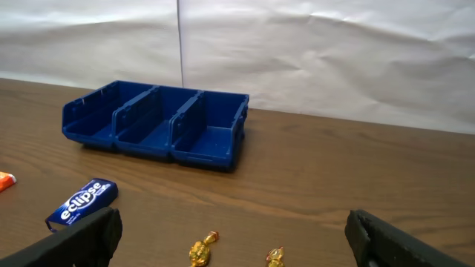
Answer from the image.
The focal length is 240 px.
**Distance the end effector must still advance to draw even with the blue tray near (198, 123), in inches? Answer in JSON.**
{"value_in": 13}

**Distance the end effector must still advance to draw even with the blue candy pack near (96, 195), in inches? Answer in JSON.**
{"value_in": 6}

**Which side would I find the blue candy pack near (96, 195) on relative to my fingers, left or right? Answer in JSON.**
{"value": "left"}

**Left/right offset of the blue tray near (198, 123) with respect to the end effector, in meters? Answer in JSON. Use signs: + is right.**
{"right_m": -0.08}

